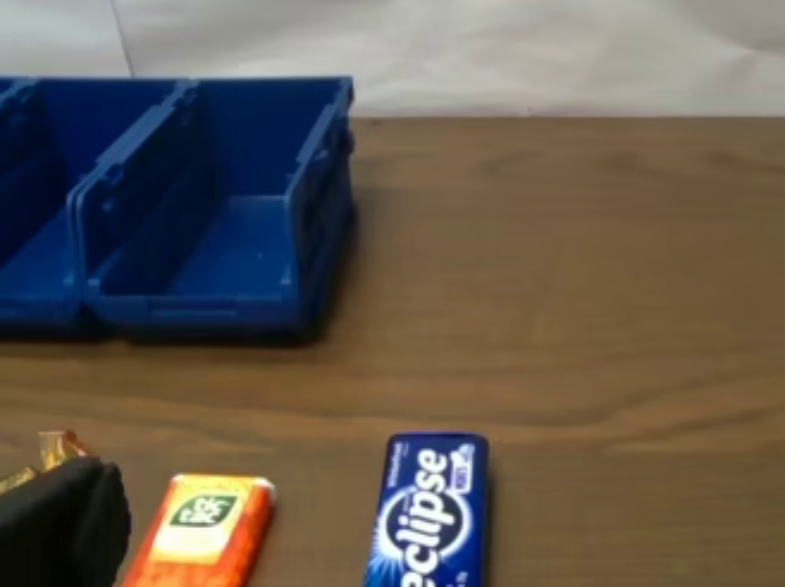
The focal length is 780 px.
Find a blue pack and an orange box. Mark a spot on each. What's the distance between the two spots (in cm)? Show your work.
Blue pack: pixel (423, 583), depth ≈ 24.4 cm
Orange box: pixel (189, 569), depth ≈ 25.9 cm
Gap in the image plane ≈ 7.9 cm
Depth gap = 25.9 - 24.4 = 1.5 cm
Total distance = sqrt(gap in the image plane^2 + depth gap^2) = sqrt(7.9^2 + 1.5^2) = 8.0 cm
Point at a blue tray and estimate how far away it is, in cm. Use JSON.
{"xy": [137, 246], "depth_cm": 38.4}
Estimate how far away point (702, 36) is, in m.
0.583
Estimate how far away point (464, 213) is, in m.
0.493
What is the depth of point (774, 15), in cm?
57.5
